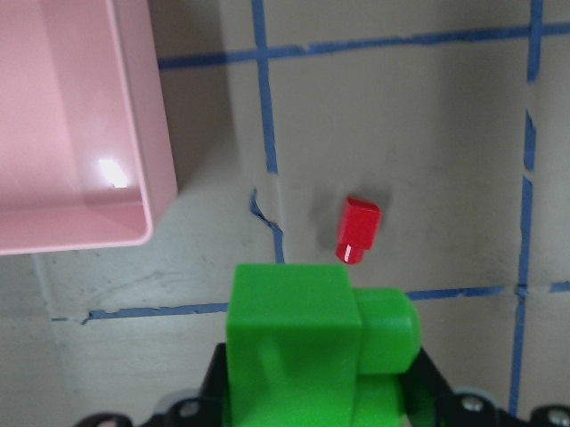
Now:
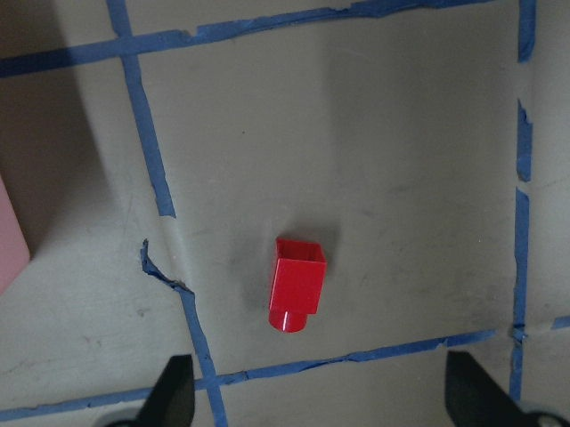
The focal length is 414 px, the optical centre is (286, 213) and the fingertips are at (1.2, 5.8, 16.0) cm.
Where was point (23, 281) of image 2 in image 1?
[168, 212]
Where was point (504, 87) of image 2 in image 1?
[516, 100]
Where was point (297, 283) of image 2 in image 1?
[359, 223]
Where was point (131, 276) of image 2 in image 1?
[241, 215]
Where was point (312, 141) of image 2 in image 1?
[377, 129]
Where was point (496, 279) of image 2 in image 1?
[505, 245]
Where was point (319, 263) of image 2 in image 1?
[376, 212]
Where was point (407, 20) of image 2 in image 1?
[449, 49]
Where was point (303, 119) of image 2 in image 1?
[372, 112]
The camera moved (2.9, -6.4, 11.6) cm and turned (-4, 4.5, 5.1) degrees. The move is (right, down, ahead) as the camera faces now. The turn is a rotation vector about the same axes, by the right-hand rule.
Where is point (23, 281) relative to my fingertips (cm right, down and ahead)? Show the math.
Same point in image 1: (168, 212)
Lens distortion: small
Without the rotation = (168, 212) rotated by (4, -4.5, -5.1) degrees = (131, 195)
Shift in x = 131 - 23 = 108 px
Pixels from centre = 131 - 286 = -155 px
Depth = (focal length × move right - pixels from centre × move ahead) / shift = (414 × 2.9 - (-155) × 11.6) / 108 = (1200.6 - (-1798)) / 108 = 2998.6 / 108 = 27.8 cm
Right of the camera = (x - centre x) × depth / focal length = (23 - 286) × 27.8 / 414 = -17.7 cm
Down from the camera = (y - centre y) × depth / focal length = (281 - 213) × 27.8 / 414 = 4.6 cm
From the fingertips = (right, down, depth) - fingertips = (-17.7, 4.6, 27.8) - (1.2, 5.8, 16.0) = (-18.9, -1.2, 11.8) cm
If I closed now, would that point be between the fingertips? no
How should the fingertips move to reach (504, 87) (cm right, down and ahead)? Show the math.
Same point in image 1: (516, 100)
Lens distortion: small
Without the rotation = (516, 100) rotated by (4, -4.5, -5.1) degrees = (468, 55)
Shift in x = 468 - 504 = -36 px
Pixels from centre = 468 - 286 = 182 px
Depth = (focal length × move right - pixels from centre × move ahead) / shift = (414 × 2.9 - 182 × 11.6) / (-36) = (1200.6 - 2111.2) / (-36) = -910.6 / (-36) = 25.3 cm
Right of the camera = (x - centre x) × depth / focal length = (504 - 286) × 25.3 / 414 = 13.3 cm
Down from the camera = (y - centre y) × depth / focal length = (87 - 213) × 25.3 / 414 = -7.7 cm
From the fingertips = (right, down, depth) - fingertips = (13.3, -7.7, 25.3) - (1.2, 5.8, 16.0) = (12.1, -13.5, 9.3) cm
If I closed now, would that point be between the fingertips? no
